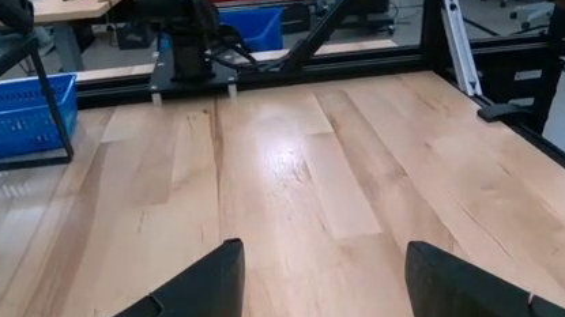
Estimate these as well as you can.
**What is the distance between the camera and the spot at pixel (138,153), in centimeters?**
around 50.7 centimeters

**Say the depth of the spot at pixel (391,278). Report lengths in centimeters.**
around 31.2 centimeters

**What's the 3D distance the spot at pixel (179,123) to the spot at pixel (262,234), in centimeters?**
around 26.0 centimeters

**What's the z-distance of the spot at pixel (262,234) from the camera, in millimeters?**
around 365 millimeters

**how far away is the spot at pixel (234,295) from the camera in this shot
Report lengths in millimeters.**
around 93 millimeters

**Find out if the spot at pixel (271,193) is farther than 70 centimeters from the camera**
no

